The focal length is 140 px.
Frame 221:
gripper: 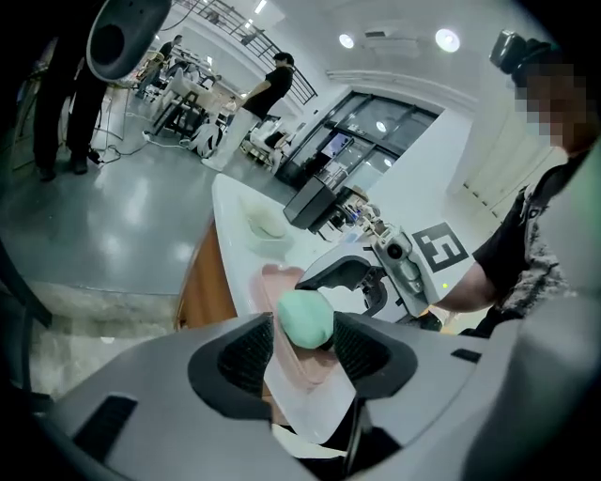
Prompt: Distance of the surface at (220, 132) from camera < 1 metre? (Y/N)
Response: N

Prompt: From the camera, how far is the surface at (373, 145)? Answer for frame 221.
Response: 2.94 metres

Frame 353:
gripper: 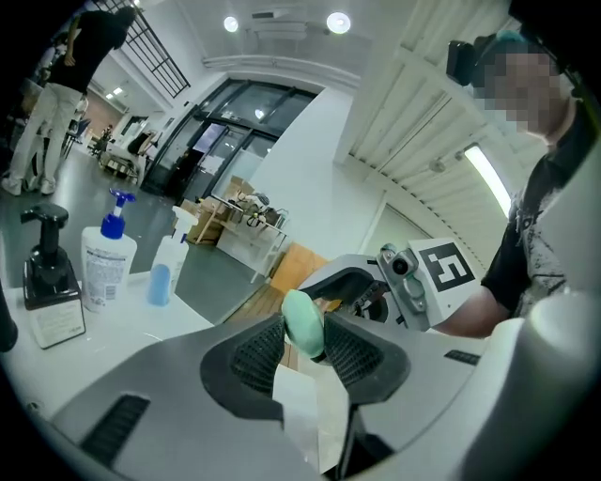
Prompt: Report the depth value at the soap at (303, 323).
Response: 0.10 metres

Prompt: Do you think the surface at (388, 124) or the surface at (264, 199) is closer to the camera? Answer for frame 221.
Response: the surface at (264, 199)

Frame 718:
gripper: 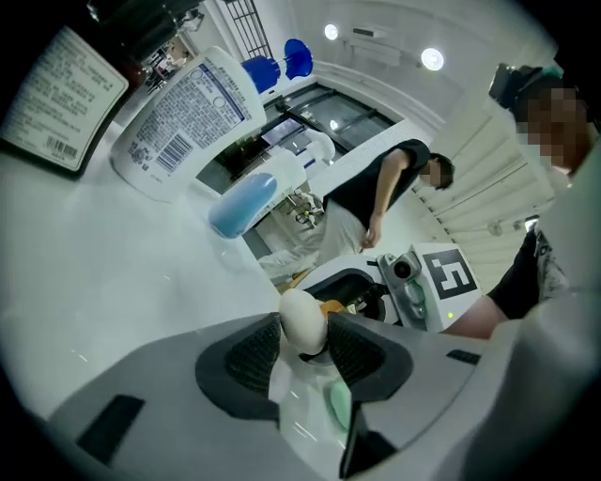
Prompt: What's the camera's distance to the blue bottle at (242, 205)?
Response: 0.13 metres

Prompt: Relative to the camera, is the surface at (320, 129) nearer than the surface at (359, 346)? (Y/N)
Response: N

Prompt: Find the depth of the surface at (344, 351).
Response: 0.08 metres

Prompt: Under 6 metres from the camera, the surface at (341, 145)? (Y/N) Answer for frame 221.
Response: Y

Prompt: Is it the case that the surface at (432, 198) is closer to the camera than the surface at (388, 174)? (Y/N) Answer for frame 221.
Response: Y

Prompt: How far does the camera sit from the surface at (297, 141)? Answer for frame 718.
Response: 3.02 metres

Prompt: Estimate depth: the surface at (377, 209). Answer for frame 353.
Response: 2.32 metres

